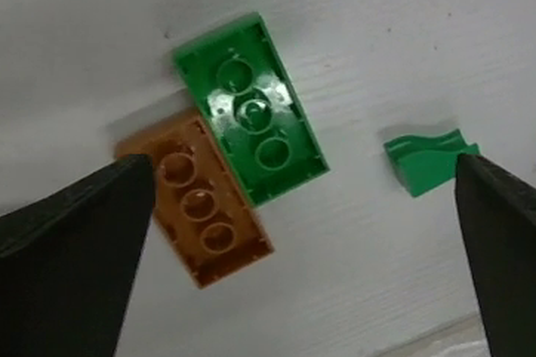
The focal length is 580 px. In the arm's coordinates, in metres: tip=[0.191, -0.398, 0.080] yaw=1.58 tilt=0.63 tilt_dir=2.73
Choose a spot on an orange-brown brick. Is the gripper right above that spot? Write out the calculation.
Orange-brown brick: at (205, 217)
Going straight down, the gripper lands at: (261, 103)
Error right in the picture ≈ -0.021 m
Error up in the picture ≈ -0.041 m
Picture right, in the arm's axes = (cos(yaw), sin(yaw)) = (cos(1.58), sin(1.58)) = (-0.009, 1.000)
Picture up, in the arm's axes = (-sin(yaw), cos(yaw)) = (-1.000, -0.009)
Move = error right × picture right + error up × picture up = -0.021 × (-0.009, 1.000) + (-0.041) × (-1.000, -0.009) = (0.041, -0.021) m
Goal = tip + move = (0.191, -0.398) + (0.041, -0.021) = (0.232, -0.419) m
Length of the move = √(0.041² + (-0.021)²) = 0.046 m
Lined up (within 0.02 m)? 0.046 ≥ 0.02, so no
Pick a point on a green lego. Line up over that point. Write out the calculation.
Green lego: at (231, 68)
Going straight down, the gripper lands at: (261, 103)
Error right in the picture ≈ -0.009 m
Error up in the picture ≈ 0.013 m
Picture right, in the arm's axes = (cos(yaw), sin(yaw)) = (cos(1.58), sin(1.58)) = (-0.009, 1.000)
Picture up, in the arm's axes = (-sin(yaw), cos(yaw)) = (-1.000, -0.009)
Move = error right × picture right + error up × picture up = -0.009 × (-0.009, 1.000) + 0.013 × (-1.000, -0.009) = (-0.013, -0.009) m
Goal = tip + move = (0.191, -0.398) + (-0.013, -0.009) = (0.178, -0.407) m
Length of the move = √((-0.013)² + (-0.009)²) = 0.016 m
Lined up before the move (within 0.02 m)? 0.016 < 0.02, so yes
